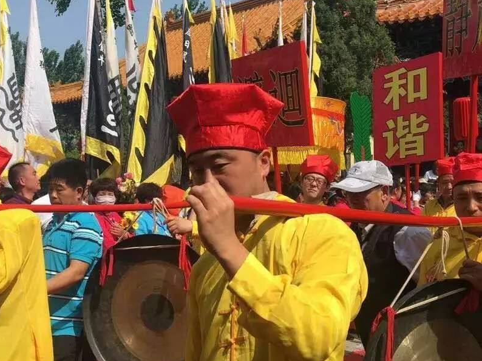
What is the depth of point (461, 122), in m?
5.844
